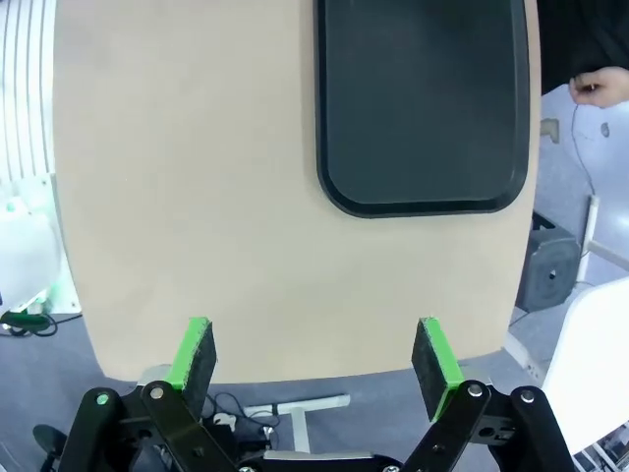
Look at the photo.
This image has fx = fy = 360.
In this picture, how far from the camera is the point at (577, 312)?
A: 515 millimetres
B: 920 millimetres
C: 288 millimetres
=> A
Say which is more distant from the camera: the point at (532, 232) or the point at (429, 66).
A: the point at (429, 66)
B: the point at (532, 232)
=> B
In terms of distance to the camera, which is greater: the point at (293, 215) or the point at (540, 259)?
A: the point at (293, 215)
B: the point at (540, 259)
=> B
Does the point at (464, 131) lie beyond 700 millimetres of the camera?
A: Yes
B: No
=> B
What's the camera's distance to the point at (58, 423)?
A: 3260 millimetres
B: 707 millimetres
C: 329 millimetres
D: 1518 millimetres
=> D
